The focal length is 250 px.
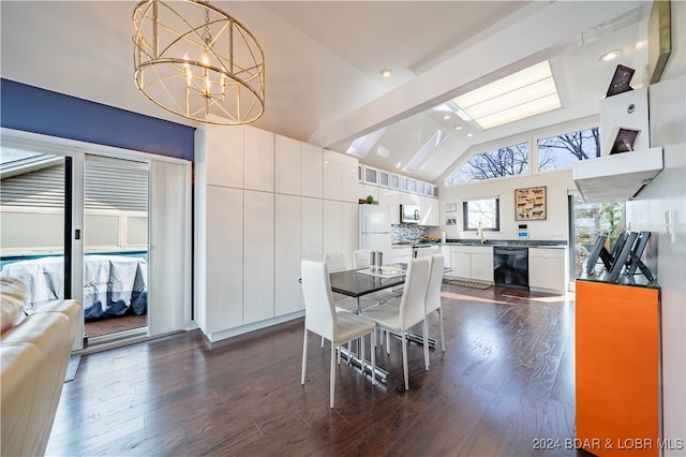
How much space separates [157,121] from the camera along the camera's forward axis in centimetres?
301

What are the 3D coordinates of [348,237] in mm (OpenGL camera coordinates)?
(101, -157, -4293)

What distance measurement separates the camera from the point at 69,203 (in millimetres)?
2549

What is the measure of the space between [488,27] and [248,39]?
7.49 feet

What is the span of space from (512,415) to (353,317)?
126cm

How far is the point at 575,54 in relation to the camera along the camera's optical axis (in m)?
3.09

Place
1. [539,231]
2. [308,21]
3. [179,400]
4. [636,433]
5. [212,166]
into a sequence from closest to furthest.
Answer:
[636,433]
[179,400]
[308,21]
[212,166]
[539,231]

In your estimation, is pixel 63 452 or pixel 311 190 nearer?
pixel 63 452

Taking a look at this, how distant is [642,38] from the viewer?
1717 millimetres

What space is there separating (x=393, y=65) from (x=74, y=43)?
3.02m

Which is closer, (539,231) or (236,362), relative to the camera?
(236,362)

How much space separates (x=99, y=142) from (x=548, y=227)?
7.43m

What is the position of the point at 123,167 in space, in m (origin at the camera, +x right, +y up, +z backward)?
(-2.54, 0.70, -2.88)

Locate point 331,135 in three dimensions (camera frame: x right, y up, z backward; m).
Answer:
(-0.17, 1.40, -3.76)

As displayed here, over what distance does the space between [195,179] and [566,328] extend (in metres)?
5.00

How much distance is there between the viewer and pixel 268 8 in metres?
2.14

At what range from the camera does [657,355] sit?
1178 mm

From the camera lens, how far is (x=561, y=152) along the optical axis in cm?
518

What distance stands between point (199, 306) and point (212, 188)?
1427 mm

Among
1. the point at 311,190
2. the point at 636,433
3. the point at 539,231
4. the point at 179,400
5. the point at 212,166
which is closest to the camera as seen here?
the point at 636,433

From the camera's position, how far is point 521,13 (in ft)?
7.13

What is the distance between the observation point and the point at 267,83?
2936mm
